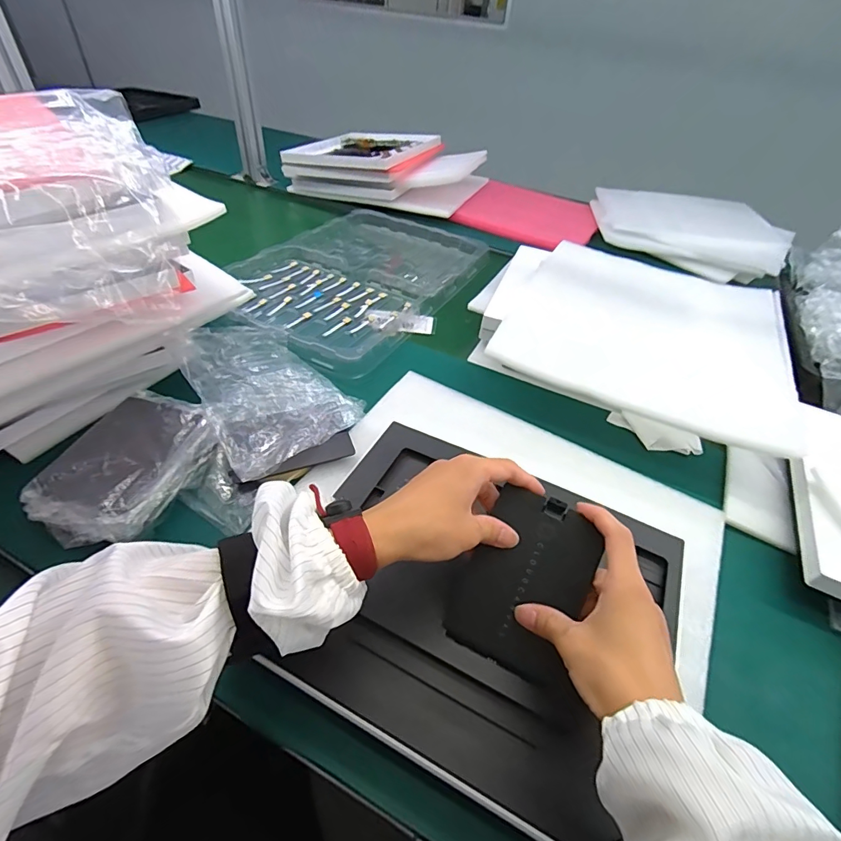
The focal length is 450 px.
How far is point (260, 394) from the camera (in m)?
0.47
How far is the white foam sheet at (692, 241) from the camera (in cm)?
93.6
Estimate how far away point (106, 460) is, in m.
0.39
